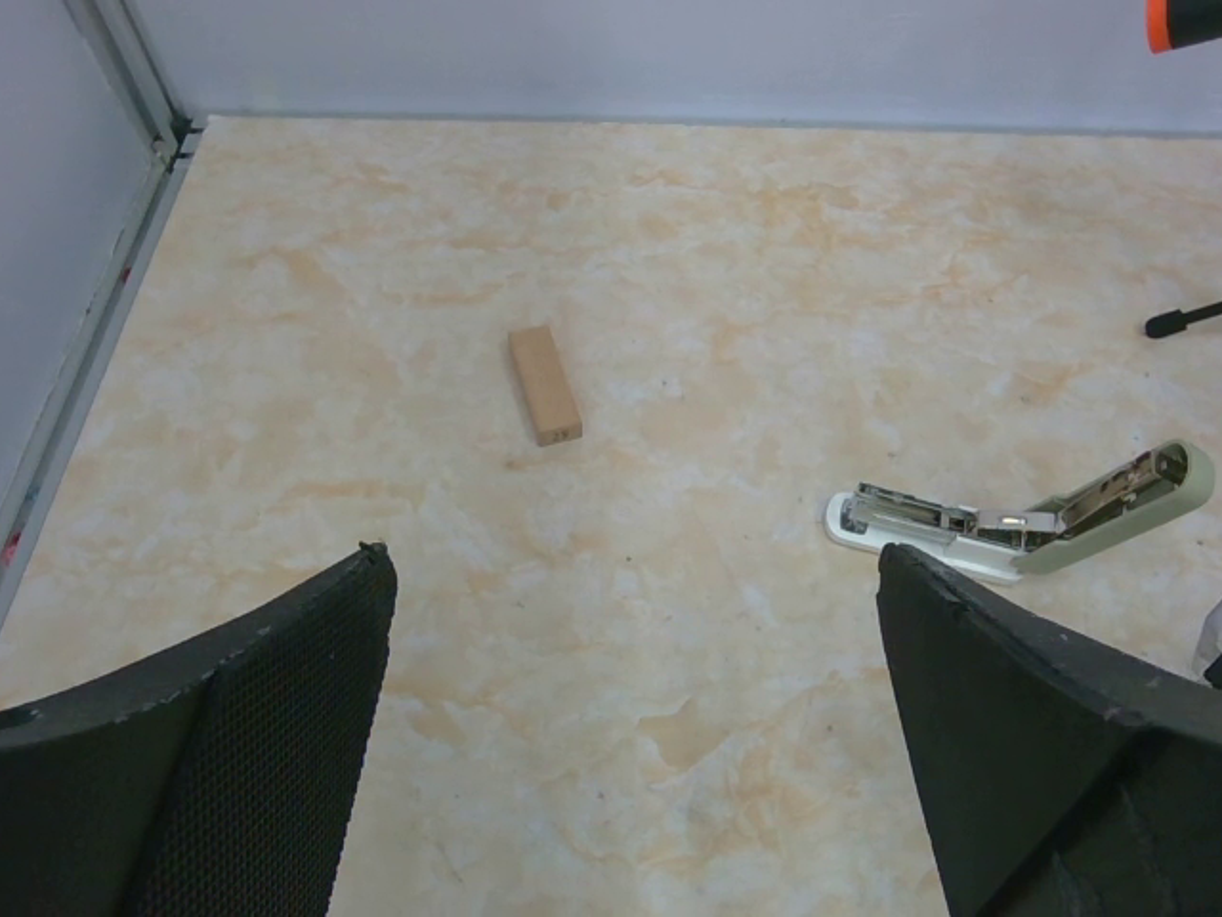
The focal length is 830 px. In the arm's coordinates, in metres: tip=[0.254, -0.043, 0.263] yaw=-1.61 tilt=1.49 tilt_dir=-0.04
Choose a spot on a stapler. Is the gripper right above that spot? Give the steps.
Stapler: at (997, 545)
Where the gripper would land: (611, 841)
Offset right in the image ≈ 0.190 m
Offset up in the image ≈ 0.134 m
Image right, in the arm's axes = (cos(yaw), sin(yaw)) = (cos(-1.61), sin(-1.61)) = (-0.039, -0.999)
Image up, in the arm's axes = (-sin(yaw), cos(yaw)) = (0.999, -0.039)
Move = offset right × image right + offset up × image up = 0.190 × (-0.039, -0.999) + 0.134 × (0.999, -0.039) = (0.126, -0.195) m
New position = tip + move = (0.254, -0.043) + (0.126, -0.195) = (0.380, -0.238) m
Distance to move = √(0.126² + (-0.195)²) = 0.232 m
Lined up (within 0.02 m)? 0.232 ≥ 0.02, so no
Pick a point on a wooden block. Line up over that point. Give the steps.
Wooden block: at (554, 411)
Where the gripper would land: (611, 841)
Offset right in the image ≈ -0.037 m
Offset up in the image ≈ 0.217 m
Image right, in the arm's axes = (cos(yaw), sin(yaw)) = (cos(-1.61), sin(-1.61)) = (-0.039, -0.999)
Image up, in the arm's axes = (-sin(yaw), cos(yaw)) = (0.999, -0.039)
Move = offset right × image right + offset up × image up = -0.037 × (-0.039, -0.999) + 0.217 × (0.999, -0.039) = (0.218, 0.028) m
New position = tip + move = (0.254, -0.043) + (0.218, 0.028) = (0.472, -0.015) m
Distance to move = √(0.218² + 0.028²) = 0.220 m
Lined up already (within 0.02 m)? 0.220 ≥ 0.02, so no
